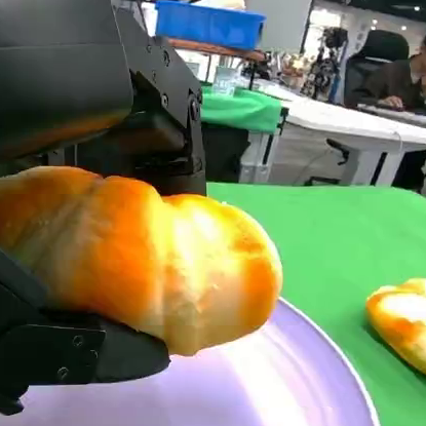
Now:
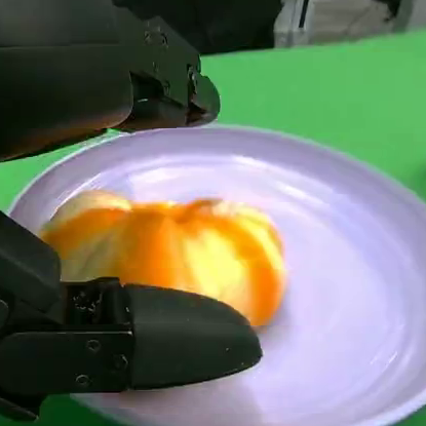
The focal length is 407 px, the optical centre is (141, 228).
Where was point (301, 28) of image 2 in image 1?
[264, 164]
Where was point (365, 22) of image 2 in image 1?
[323, 161]
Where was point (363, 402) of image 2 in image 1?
out of view
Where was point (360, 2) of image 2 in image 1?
[320, 144]
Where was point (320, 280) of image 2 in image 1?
[249, 420]
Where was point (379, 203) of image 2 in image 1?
[308, 349]
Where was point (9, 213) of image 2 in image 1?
out of view
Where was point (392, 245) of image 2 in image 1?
[316, 392]
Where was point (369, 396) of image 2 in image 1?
out of view
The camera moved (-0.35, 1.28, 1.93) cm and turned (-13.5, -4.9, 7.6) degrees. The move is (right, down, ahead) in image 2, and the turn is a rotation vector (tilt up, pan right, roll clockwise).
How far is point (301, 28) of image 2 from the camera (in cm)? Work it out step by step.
Same point in image 1: (264, 164)
Lens distortion: too large to triangulate
Estimated depth ≈ 81.6 cm
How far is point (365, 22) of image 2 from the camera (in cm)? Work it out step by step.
Same point in image 1: (323, 161)
Lens distortion: too large to triangulate
Estimated depth ≈ 258.1 cm
